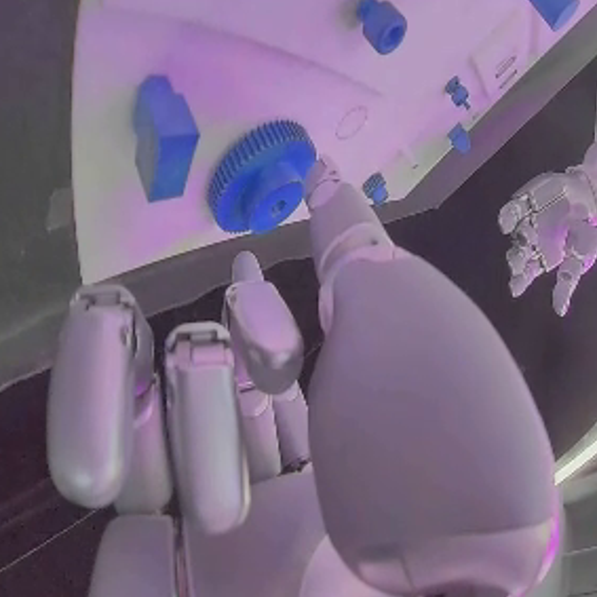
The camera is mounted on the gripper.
Operator: Which of the two, the rectangular blue block at column 161, row 136 or the gear at column 264, row 176, is further from the camera? Answer in a sentence.
Robot: Comparing how far the rectangular blue block at column 161, row 136 and the gear at column 264, row 176 are from the camera, the farther is the gear.
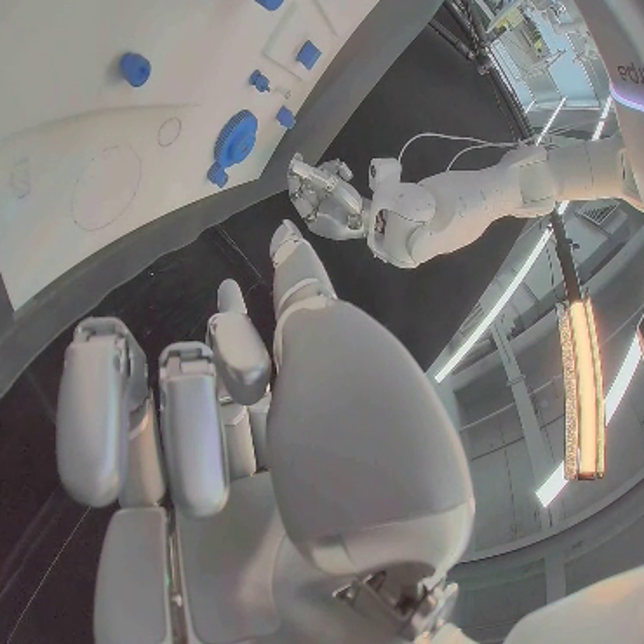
Operator: Which of the two, point column 315, row 80 or point column 91, row 298, is further from the camera? Answer in a sentence.
Robot: Comparing how far point column 315, row 80 and point column 91, row 298 are from the camera, the farther is point column 315, row 80.
